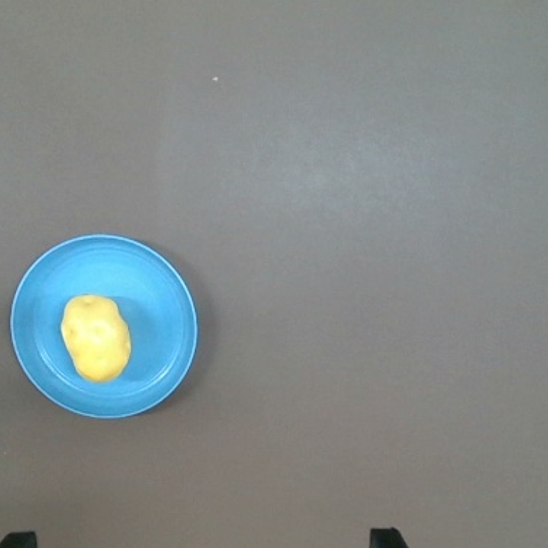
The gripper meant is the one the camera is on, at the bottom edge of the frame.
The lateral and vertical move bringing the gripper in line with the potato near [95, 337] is 5.2 in left and 0.4 in up.
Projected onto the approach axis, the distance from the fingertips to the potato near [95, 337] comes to 15.8 in.
